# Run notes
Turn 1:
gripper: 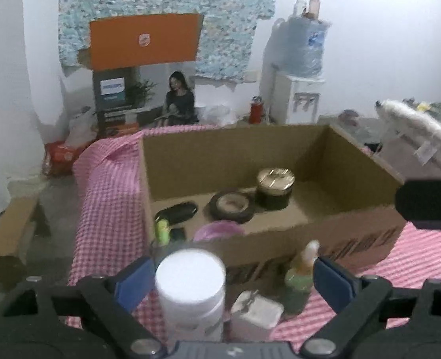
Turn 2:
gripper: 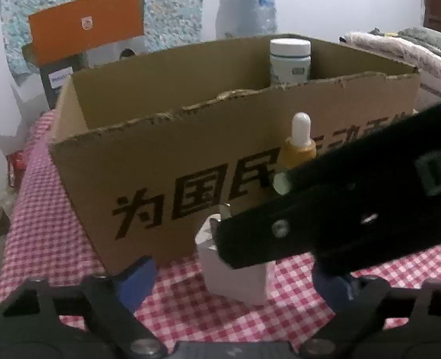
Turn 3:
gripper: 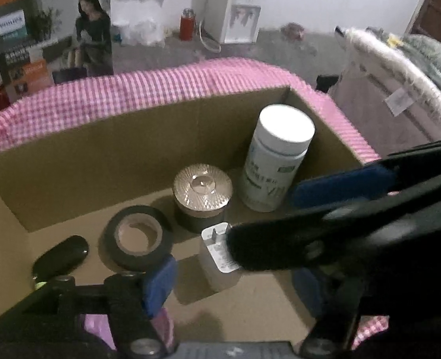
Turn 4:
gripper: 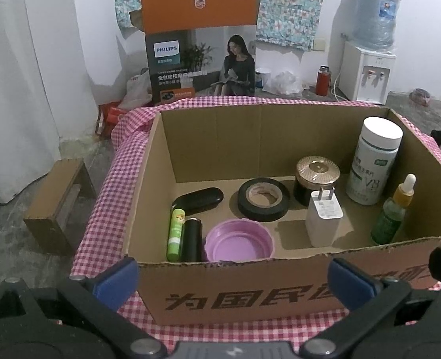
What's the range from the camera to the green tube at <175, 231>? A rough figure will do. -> 33 centimetres
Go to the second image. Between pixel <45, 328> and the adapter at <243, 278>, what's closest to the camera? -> pixel <45, 328>
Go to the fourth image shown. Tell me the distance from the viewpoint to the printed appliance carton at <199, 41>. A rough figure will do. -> 110 centimetres
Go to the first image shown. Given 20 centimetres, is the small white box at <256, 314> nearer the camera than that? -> nope
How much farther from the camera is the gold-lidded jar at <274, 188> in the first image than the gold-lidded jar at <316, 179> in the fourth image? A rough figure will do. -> 8 centimetres
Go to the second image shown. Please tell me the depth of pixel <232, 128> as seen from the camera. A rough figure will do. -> 17 centimetres
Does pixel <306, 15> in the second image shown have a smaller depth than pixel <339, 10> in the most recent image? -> nope
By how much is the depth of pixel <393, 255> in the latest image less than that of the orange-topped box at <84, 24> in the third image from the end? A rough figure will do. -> 75 centimetres
